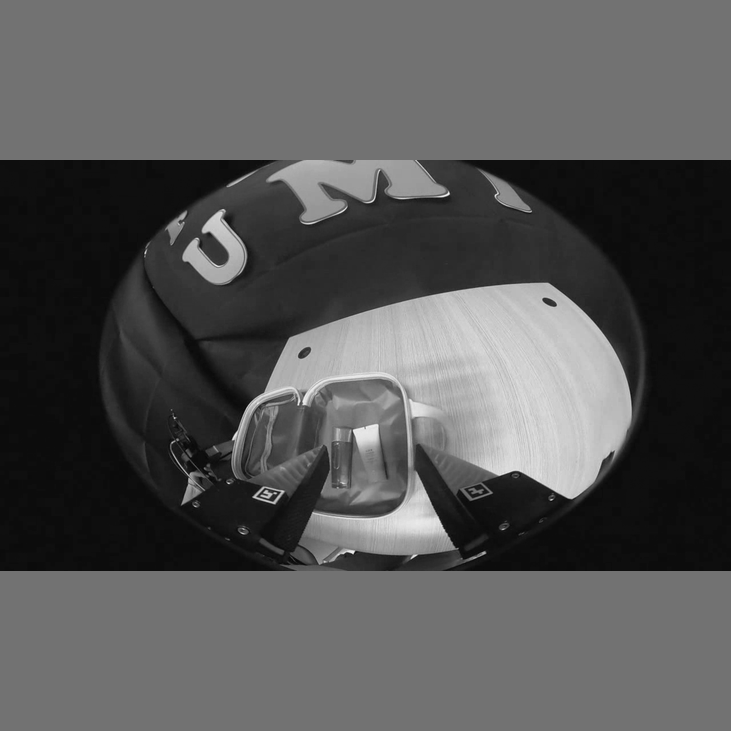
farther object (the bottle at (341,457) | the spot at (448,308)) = the spot at (448,308)
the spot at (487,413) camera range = 0.285 m
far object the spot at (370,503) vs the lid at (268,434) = the lid at (268,434)
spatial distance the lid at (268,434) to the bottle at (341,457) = 0.219 m
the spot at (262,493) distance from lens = 0.060 m
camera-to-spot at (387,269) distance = 0.433 m
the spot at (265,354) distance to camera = 0.727 m
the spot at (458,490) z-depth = 0.067 m
